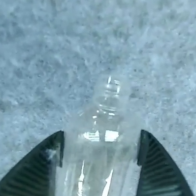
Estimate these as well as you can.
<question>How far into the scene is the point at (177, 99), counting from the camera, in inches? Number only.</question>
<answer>5.2</answer>
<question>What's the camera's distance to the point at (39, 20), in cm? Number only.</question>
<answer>11.7</answer>
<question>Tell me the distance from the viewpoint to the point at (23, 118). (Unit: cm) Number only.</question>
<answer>13.9</answer>
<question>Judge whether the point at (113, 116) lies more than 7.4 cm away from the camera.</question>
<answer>Yes.</answer>
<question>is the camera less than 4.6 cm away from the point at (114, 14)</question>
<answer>No.</answer>
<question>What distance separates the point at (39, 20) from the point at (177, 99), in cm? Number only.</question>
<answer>8.9</answer>
